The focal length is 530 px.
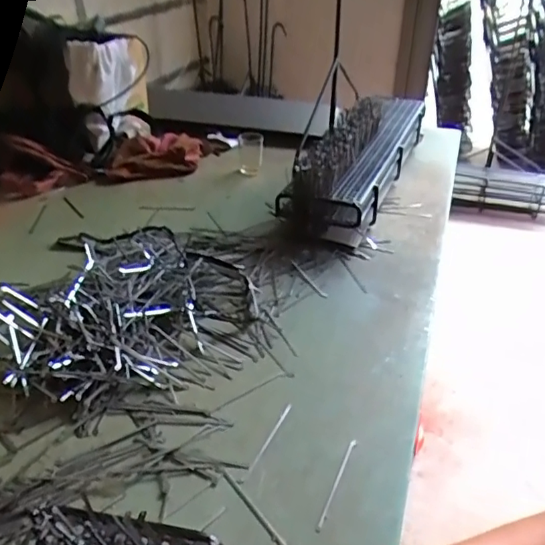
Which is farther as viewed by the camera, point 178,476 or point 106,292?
point 106,292

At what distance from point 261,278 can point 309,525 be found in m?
0.42

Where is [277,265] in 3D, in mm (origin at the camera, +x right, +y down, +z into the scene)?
(8, -12, 883)

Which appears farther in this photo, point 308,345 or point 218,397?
point 308,345

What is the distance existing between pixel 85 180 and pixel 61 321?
0.58 meters

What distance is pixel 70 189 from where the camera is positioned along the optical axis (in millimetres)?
1124

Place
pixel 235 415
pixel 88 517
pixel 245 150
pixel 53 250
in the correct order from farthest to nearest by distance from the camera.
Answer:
pixel 245 150, pixel 53 250, pixel 235 415, pixel 88 517

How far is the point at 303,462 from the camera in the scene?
55.2 cm

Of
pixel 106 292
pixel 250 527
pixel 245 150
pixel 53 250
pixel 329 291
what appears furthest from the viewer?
pixel 245 150

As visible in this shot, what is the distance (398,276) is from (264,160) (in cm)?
51.4

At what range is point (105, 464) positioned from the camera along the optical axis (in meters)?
0.54

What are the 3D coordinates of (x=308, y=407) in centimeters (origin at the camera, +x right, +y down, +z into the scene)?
(4.2, 15.4, 61.1)

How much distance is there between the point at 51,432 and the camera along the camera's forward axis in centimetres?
57.9

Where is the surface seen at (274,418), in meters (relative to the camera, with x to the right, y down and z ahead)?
(0.002, 0.162, 0.592)

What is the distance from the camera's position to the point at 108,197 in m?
1.07

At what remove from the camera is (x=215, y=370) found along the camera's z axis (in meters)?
0.67

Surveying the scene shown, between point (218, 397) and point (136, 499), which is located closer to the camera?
point (136, 499)

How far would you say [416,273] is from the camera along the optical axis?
834 mm

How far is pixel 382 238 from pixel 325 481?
0.51 m

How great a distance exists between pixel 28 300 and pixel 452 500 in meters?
1.04

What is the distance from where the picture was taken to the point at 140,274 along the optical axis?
0.78 meters

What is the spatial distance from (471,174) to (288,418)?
2.39m

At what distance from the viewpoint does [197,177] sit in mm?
1230
